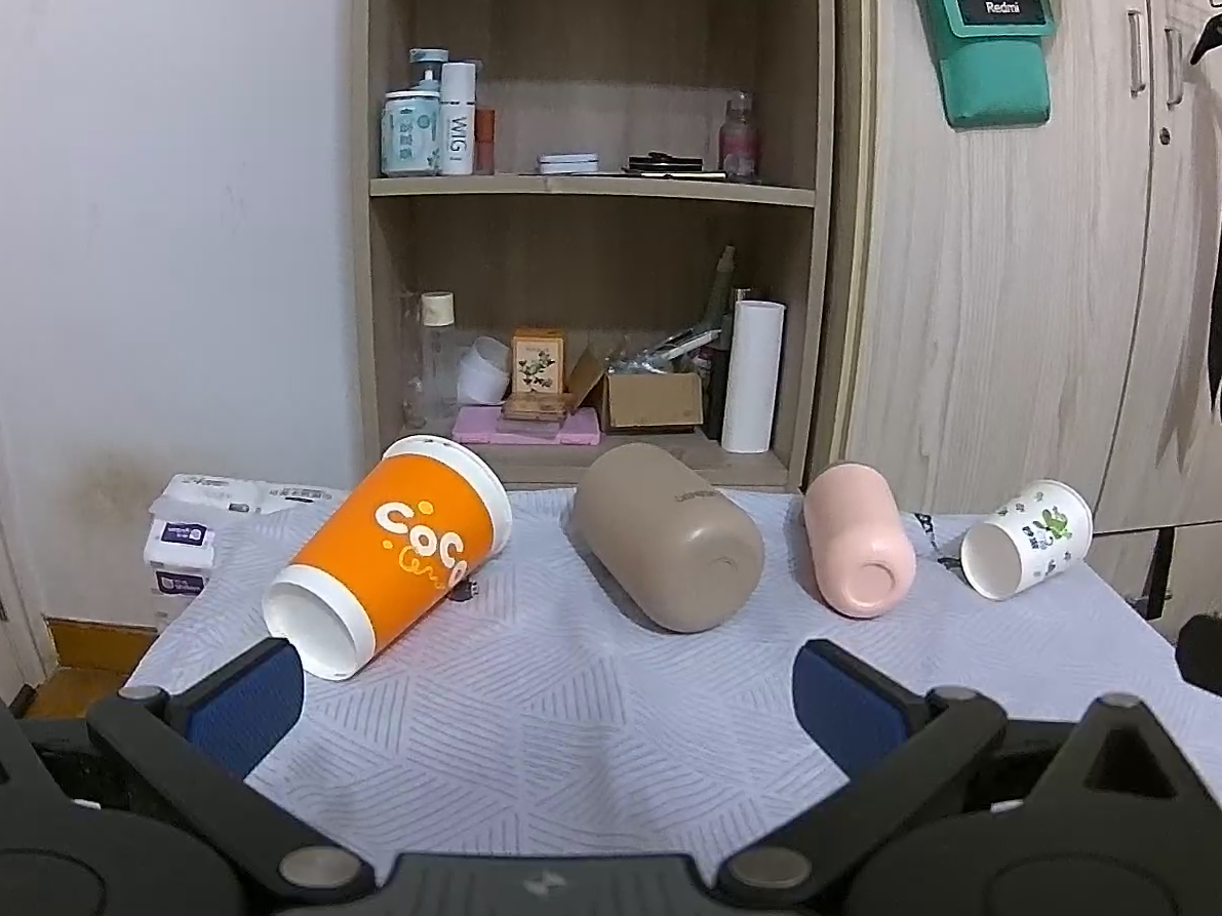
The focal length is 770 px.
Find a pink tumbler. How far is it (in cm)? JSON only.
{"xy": [864, 558], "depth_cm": 40.1}
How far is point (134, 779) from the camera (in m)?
0.073
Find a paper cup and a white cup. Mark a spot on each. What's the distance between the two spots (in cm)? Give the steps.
Paper cup: pixel (430, 512), depth ≈ 40.0 cm
White cup: pixel (1040, 534), depth ≈ 41.4 cm
Gap across the image ≈ 37.9 cm
Depth gap = 41.4 - 40.0 = 1.4 cm
Straight-line distance = sqrt(gap across the image^2 + depth gap^2) = sqrt(37.9^2 + 1.4^2) = 37.9 cm
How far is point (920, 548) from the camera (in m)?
0.495
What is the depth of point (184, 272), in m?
1.092
